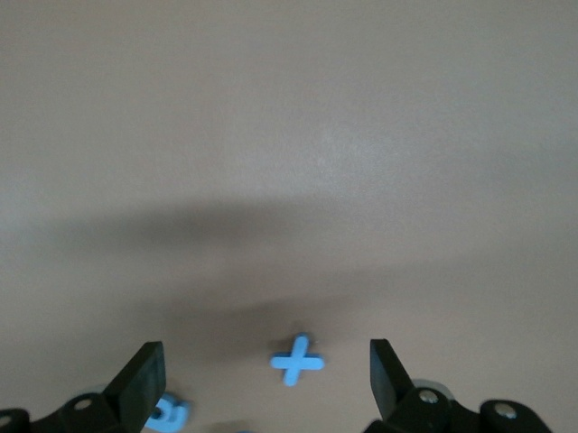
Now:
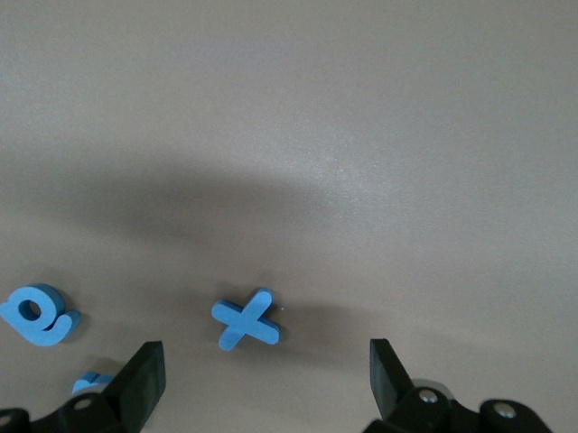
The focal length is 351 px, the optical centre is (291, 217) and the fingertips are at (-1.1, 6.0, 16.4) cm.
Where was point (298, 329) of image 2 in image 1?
[333, 351]
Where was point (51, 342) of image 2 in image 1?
[177, 427]
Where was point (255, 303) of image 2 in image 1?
[297, 346]
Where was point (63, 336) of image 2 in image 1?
[183, 420]
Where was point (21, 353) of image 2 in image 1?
out of view
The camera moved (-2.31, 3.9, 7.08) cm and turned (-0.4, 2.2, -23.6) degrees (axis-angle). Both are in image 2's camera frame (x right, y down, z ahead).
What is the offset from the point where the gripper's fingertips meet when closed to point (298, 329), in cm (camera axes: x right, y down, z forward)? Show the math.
In image 1: (333, 351)
Lens distortion: small
Corrected for the turn = (333, 351) rotated by (0.4, -2.2, 23.6) degrees = (263, 351)
Shift in x = 263 - 298 = -35 px
Pixels from centre = 263 - 291 = -28 px
Depth = (focal length * move right - pixels from centre * move ahead) / shift = (351 * (-2.31) - (-28) * 7.08) / (-35) = (-810.81 - (-198.24)) / (-35) = -612.57 / (-35) = 17.5 cm
Right of the camera = (x - centre x) * depth / focal length = (298 - 291) * 17.5 / 351 = 0.3 cm
Down from the camera = (y - centre y) * depth / focal length = (329 - 217) * 17.5 / 351 = 5.6 cm
From the fingertips = (right, down, depth) - fingertips = (0.3, 5.6, 17.5) - (-1.1, 6.0, 16.4) = (1.4, -0.4, 1.1) cm
Between the fingers? maybe
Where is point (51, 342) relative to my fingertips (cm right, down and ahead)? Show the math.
In image 1: (177, 427)
Lens distortion: small
Corrected for the turn = (177, 427) rotated by (0.4, -2.2, 23.6) degrees = (87, 361)
Shift in x = 87 - 51 = 36 px
Pixels from centre = 87 - 291 = -204 px
Depth = (focal length * move right - pixels from centre * move ahead) / shift = (351 * (-2.31) - (-204) * 7.08) / 36 = (-810.81 - (-1444.32)) / 36 = 633.51 / 36 = 17.6 cm
Right of the camera ~ -12.2 cm
Down from the camera ~ 6.3 cm
From the fingertips = (right, down, depth) - fingertips = (-12.2, 6.3, 17.6) - (-1.1, 6.0, 16.4) = (-11.1, 0.3, 1.2) cm
Between the fingers? no
